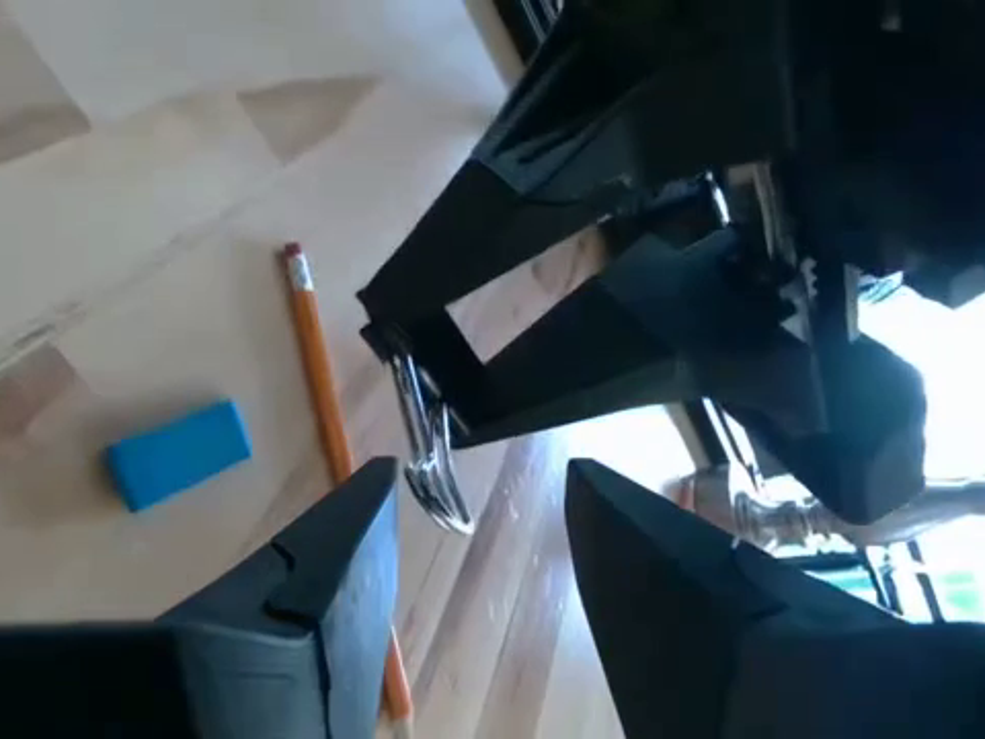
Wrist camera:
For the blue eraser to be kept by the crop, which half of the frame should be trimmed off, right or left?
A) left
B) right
B
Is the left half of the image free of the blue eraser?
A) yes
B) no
B
